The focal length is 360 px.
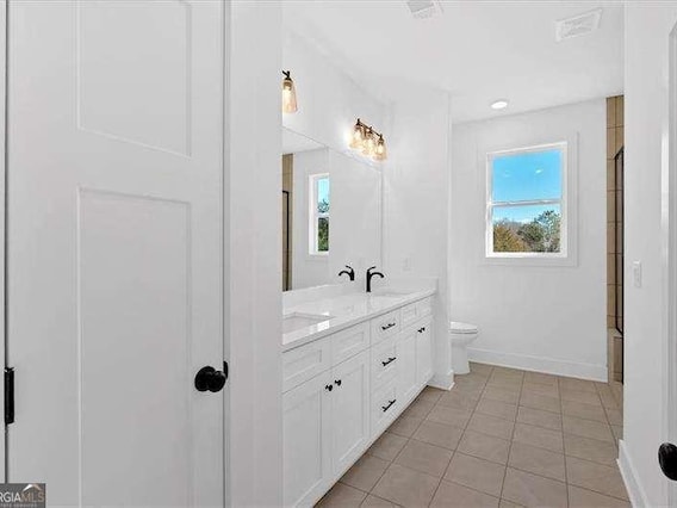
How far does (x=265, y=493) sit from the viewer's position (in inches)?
49.1

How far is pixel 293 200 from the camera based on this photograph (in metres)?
2.58

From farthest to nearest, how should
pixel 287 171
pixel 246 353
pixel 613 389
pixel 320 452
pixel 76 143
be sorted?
pixel 613 389 → pixel 287 171 → pixel 320 452 → pixel 246 353 → pixel 76 143

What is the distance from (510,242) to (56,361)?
157 inches

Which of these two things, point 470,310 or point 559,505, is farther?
point 470,310

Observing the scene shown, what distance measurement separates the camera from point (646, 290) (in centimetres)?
154

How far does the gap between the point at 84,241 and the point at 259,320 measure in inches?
22.1

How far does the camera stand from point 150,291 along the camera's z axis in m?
0.94

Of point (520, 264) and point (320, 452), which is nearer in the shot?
point (320, 452)

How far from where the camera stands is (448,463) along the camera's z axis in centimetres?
210

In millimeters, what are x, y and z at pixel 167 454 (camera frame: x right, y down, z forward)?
(-451, 532, 982)

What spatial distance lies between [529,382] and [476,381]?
1.64 ft

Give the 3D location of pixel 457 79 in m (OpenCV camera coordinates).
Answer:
(1.00, -1.47, 3.03)

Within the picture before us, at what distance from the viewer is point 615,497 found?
1775mm

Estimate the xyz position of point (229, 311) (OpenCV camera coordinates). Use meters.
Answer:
(-0.33, 0.18, 1.12)

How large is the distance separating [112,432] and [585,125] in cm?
424

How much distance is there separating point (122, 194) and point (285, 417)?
108 cm

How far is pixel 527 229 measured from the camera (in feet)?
12.5

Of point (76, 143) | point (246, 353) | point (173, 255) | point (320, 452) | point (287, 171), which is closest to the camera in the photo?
point (76, 143)

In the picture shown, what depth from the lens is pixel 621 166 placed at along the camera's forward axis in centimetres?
317

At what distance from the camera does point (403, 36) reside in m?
2.43

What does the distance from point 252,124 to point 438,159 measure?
2.47 meters

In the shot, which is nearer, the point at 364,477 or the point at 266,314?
the point at 266,314
